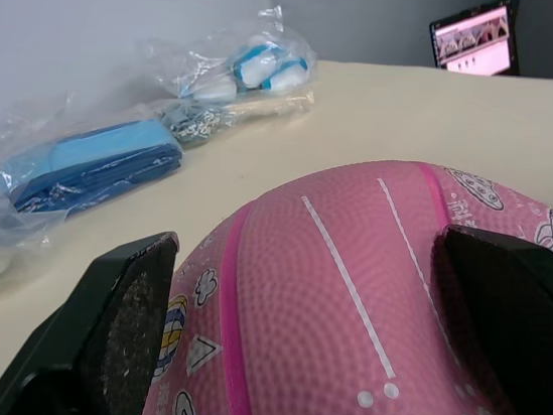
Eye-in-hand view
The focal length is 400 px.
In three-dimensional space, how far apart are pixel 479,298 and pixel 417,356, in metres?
approx. 0.022 m
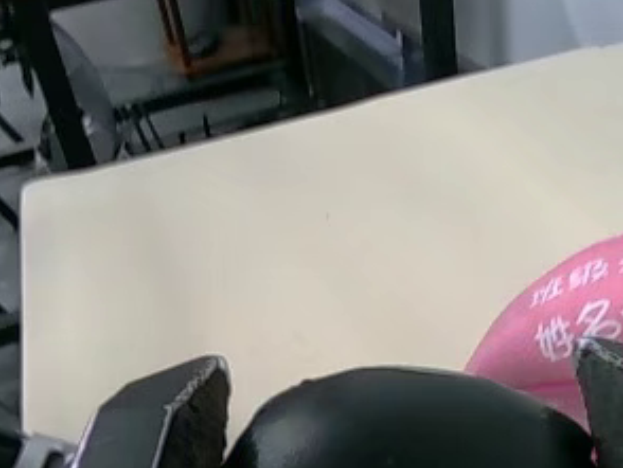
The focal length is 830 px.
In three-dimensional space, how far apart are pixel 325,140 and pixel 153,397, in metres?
approx. 0.725 m
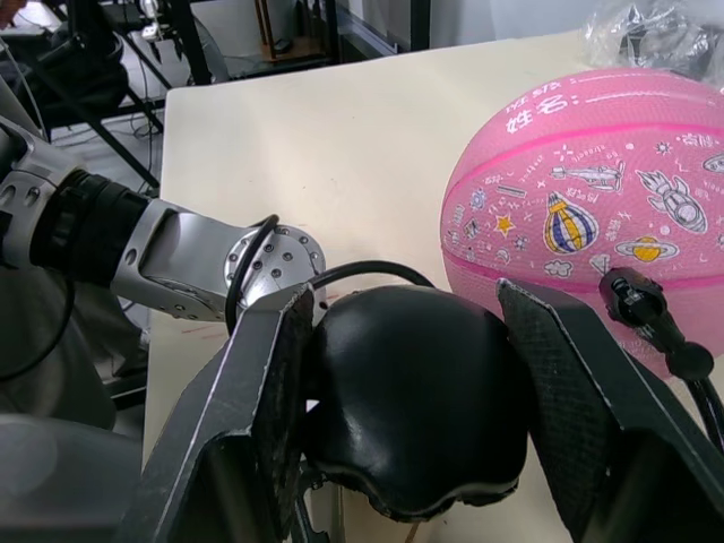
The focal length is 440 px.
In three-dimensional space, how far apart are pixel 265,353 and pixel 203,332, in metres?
approx. 0.277 m
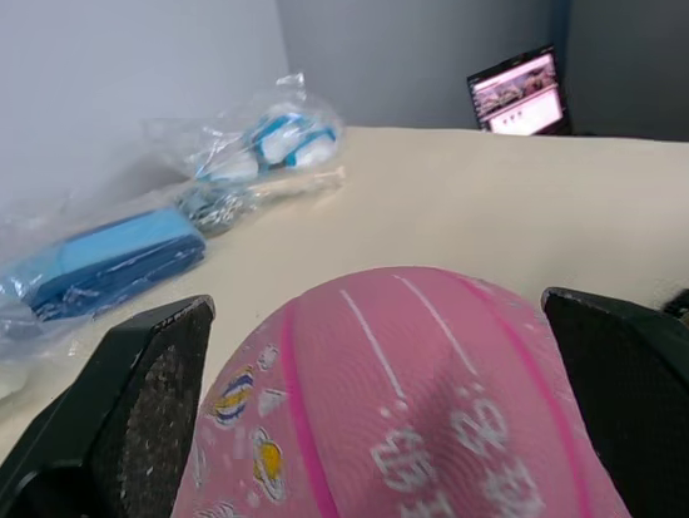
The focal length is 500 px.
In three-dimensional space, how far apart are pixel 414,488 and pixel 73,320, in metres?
approx. 0.410 m
